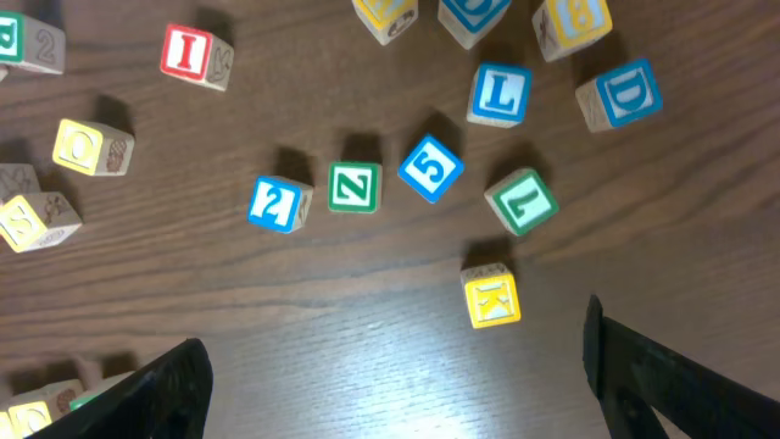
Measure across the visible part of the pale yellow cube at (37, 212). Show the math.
Physical span ≈ 3.8 cm
Edge pixels: (34, 194), (44, 247)
Span in the image = √((44 - 34)² + (247 - 194)²) = 54 px
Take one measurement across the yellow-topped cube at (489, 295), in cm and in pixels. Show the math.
Physical span ≈ 3.0 cm
Edge pixels: (467, 300), (516, 290)
Span in the image = √((516 - 467)² + (300 - 290)²) = 50 px
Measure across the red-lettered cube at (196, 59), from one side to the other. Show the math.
Physical span ≈ 3.2 cm
Edge pixels: (190, 82), (204, 32)
Span in the image = √((204 - 190)² + (82 - 32)²) = 52 px
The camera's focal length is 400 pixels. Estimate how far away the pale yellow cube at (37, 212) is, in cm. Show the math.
Distance = focal length · physical span / span in the image = 400 · 3.8 / 54 = 28.1 cm
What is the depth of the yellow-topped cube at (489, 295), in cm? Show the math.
Distance = focal length · physical span / span in the image = 400 · 3.0 / 50 = 24.0 cm
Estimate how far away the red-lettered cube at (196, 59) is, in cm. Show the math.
Distance = focal length · physical span / span in the image = 400 · 3.2 / 52 = 24.6 cm
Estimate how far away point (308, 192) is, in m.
0.263
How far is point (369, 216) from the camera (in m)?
0.275
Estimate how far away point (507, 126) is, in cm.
25.3
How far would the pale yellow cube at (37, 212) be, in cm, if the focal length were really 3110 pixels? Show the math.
Distance = focal length · physical span / span in the image = 3110 · 3.8 / 54 = 218.9 cm
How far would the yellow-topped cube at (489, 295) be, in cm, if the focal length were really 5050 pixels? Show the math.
Distance = focal length · physical span / span in the image = 5050 · 3.0 / 50 = 303.0 cm
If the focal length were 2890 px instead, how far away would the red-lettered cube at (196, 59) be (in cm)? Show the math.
Distance = focal length · physical span / span in the image = 2890 · 3.2 / 52 = 177.8 cm
